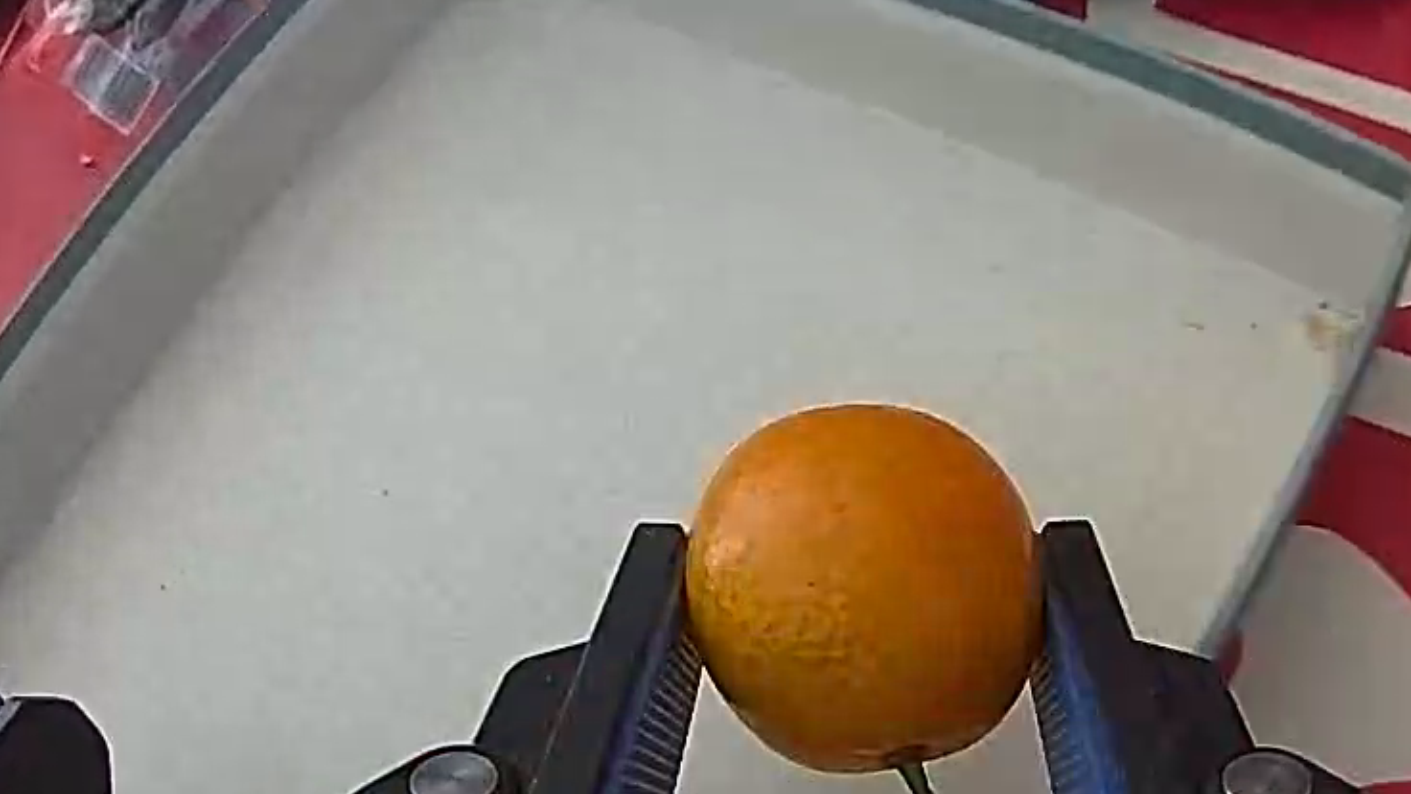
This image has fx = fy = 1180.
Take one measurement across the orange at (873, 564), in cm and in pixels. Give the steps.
Physical size ≈ 3.5 cm
Edge pixels: (813, 773), (918, 410)
Size in pixels = sqrt((918 - 813)^2 + (773 - 410)^2) = 378 px
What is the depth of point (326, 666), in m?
0.168
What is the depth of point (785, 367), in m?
0.178
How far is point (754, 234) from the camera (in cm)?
19.3
